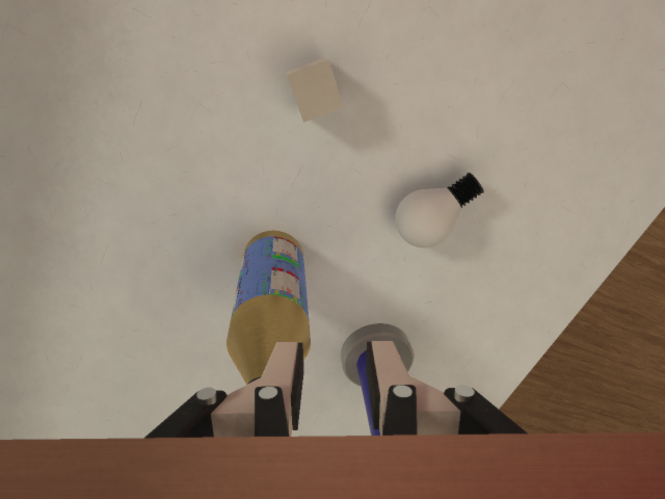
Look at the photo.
Question: The bottle at x=268, y=303 is how far from point x=123, y=172? Reply in plain English.
Answer: Straight line: 0.203 meters.

Question: Estimate depth: the bulb at x=434, y=211. Reply in plain English.
Answer: Estimated at 0.379 meters.

Question: Can you estimate how far the bulb at x=434, y=211 is from the block at x=315, y=89? Reply in plain English.
Answer: I'd say 0.152 meters.

Question: What's the straight distance from point x=238, y=185 over to point x=346, y=310? Reply in plain English.
Answer: Just about 0.192 meters.

Question: Does the bottle at x=268, y=303 lie beyond 0.6 meters of the camera?
Answer: no

